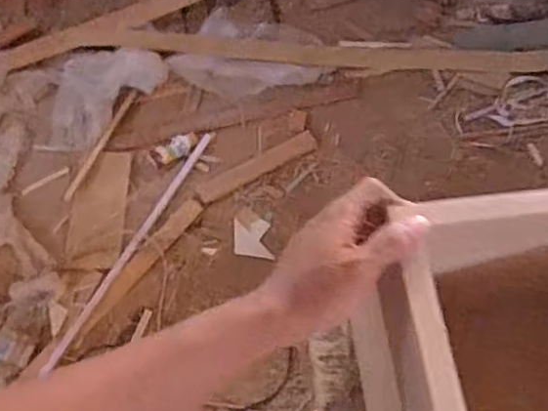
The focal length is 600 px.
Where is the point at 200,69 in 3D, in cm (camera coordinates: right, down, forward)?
(-22.4, -41.4, 183.4)

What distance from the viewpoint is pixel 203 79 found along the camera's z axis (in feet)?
5.959

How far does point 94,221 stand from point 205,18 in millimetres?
786

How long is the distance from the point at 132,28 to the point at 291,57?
1.670 feet

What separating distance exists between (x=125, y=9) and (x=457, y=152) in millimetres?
1145

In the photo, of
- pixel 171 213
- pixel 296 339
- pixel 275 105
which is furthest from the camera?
pixel 275 105

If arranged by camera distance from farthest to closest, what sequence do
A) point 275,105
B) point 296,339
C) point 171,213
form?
point 275,105, point 171,213, point 296,339

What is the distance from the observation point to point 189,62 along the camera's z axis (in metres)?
1.842

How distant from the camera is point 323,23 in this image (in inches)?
73.32

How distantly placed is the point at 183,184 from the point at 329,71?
1.895ft

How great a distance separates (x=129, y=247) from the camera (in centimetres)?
154.8

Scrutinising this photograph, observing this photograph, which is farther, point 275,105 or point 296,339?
point 275,105

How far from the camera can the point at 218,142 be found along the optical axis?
170.1cm

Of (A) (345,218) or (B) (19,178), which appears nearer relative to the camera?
(A) (345,218)

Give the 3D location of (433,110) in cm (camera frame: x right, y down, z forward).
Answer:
(46.6, -27.8, 179.4)

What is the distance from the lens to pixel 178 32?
1.907m

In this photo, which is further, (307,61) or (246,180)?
(307,61)

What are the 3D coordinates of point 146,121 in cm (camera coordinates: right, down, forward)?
(-37.0, -24.3, 173.1)

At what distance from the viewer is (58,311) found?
1.458m

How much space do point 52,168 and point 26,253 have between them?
26.5 centimetres

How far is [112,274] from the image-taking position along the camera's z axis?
1.505m

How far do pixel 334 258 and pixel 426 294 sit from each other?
0.065 m

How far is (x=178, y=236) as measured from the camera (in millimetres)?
1560
